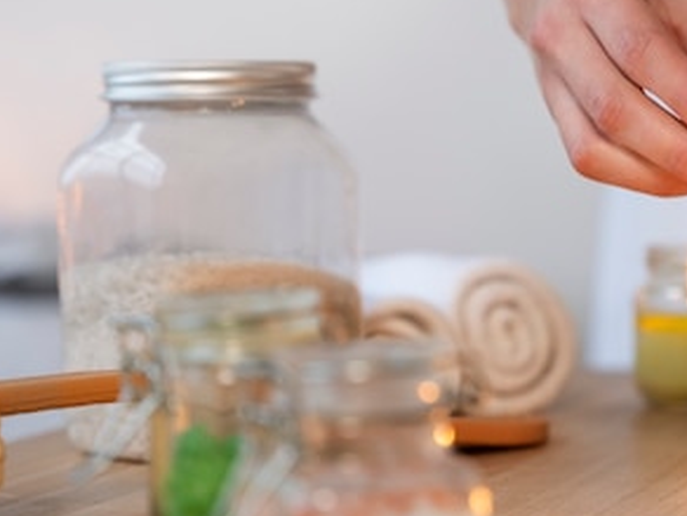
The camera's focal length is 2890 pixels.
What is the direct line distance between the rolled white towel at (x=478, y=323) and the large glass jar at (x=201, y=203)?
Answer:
About 6.1 in
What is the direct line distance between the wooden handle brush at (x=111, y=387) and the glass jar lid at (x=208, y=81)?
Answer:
About 4.8 in
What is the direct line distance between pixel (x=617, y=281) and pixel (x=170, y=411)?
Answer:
About 30.0 in
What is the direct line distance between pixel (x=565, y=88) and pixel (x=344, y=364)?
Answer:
About 14.1 in
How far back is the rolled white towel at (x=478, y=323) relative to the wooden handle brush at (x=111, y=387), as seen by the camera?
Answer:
About 7.1 in
